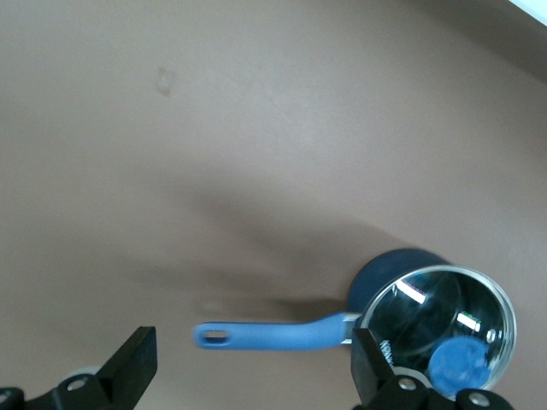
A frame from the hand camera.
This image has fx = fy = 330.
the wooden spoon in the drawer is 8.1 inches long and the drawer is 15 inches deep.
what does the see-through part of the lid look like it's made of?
clear glass
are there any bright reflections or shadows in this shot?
yes, there are bright light reflections on the lid and soft shadows on the surface.
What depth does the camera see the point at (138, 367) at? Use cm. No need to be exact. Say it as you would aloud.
thirteen centimetres
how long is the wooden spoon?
the wooden spoon is 8.1 inches long.
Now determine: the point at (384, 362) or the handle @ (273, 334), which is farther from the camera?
the handle @ (273, 334)
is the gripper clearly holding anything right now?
no, its jaws are open and nothing is clearly gripped, though the right one is in front of part of the pan.
